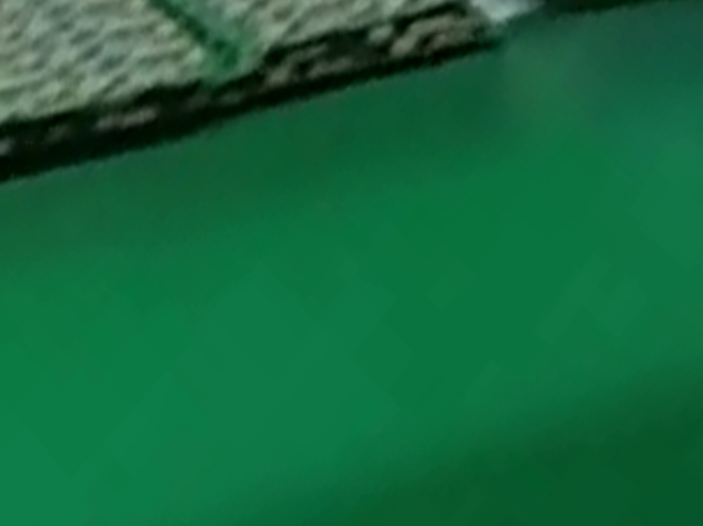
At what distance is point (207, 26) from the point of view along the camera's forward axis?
2.976 ft

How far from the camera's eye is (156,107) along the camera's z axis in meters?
0.85

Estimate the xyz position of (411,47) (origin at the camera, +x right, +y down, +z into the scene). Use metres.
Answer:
(0.030, -0.109, 0.921)

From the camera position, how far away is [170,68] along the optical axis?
2.803ft

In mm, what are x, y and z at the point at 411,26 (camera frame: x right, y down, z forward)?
(30, -119, 918)

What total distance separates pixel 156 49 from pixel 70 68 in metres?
0.04

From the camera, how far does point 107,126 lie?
831 millimetres

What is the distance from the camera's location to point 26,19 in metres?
0.89

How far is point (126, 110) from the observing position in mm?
837

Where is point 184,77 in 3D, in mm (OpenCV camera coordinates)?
(-79, -88, 863)

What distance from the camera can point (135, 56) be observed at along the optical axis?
0.85 meters

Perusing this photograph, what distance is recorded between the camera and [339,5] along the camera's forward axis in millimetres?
918

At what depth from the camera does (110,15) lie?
90.4 centimetres

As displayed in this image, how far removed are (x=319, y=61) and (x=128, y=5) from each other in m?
0.10
